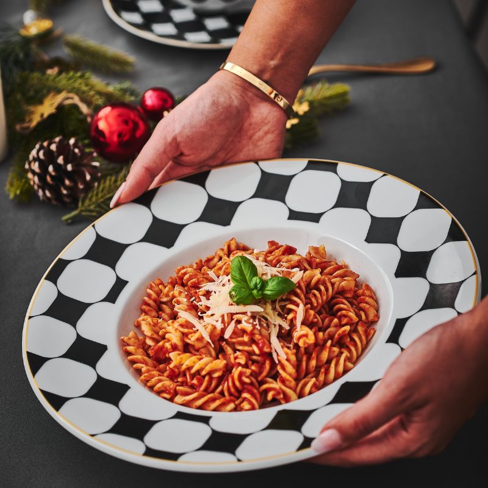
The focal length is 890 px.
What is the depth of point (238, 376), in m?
0.531
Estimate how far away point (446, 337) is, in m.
0.482
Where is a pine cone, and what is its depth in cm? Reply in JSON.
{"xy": [61, 171], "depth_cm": 70.2}
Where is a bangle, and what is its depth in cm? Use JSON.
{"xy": [260, 86], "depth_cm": 70.0}
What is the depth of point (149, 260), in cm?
61.7
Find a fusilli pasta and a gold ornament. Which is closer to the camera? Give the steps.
Fusilli pasta: at (251, 335), depth ~ 54.3 cm
Gold ornament: at (50, 110), depth ~ 73.8 cm
Compare the depths: 54.3 < 73.8
Closer: fusilli pasta
